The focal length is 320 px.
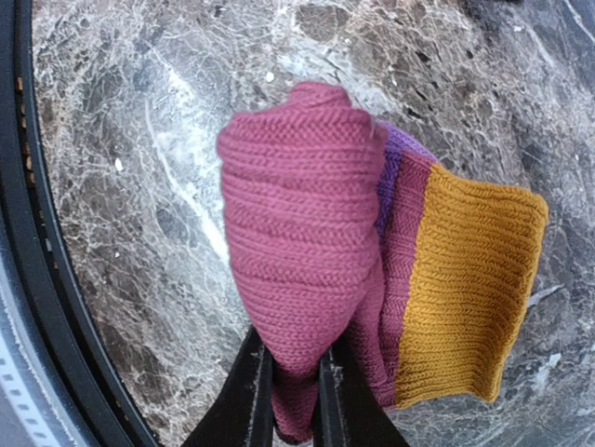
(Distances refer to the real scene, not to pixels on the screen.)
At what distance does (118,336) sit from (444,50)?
0.16m

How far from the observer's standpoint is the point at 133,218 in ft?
0.35

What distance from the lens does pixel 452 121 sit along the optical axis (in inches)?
3.46

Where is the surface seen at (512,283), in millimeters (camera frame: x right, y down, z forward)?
(61, 16, 71)

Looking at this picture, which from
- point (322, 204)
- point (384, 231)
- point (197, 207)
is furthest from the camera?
point (197, 207)

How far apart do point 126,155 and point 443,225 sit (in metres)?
0.11

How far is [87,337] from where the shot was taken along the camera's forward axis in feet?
0.39

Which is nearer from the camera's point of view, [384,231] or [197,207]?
[384,231]

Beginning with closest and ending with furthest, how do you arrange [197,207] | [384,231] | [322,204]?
[322,204] < [384,231] < [197,207]

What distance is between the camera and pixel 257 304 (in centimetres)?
6.5

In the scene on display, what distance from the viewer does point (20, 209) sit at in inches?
4.68

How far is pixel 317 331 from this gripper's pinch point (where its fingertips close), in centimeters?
1.9

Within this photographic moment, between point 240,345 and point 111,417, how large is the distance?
3.55 inches

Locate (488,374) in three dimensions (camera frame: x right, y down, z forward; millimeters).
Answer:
(63, 47, 79)

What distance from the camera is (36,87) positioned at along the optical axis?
0.11 m

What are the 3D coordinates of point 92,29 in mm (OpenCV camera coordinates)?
(-87, -86, 105)

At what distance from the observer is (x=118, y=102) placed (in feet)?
0.34

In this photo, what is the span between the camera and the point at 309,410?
7.2 cm

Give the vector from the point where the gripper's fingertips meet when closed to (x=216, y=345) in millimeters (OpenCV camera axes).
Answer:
(-27, 14, 26)

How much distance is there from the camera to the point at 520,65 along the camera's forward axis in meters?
0.08

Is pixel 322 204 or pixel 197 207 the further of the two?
pixel 197 207

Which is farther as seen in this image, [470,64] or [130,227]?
[130,227]

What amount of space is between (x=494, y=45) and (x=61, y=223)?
183mm

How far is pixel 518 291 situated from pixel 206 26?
13.1 cm

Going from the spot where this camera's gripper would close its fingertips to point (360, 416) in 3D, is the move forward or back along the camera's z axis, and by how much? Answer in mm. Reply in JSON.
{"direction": "back", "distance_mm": 36}

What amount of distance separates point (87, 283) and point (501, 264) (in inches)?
5.86

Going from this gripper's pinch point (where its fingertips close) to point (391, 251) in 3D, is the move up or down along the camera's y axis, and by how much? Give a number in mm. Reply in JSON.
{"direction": "up", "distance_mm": 23}
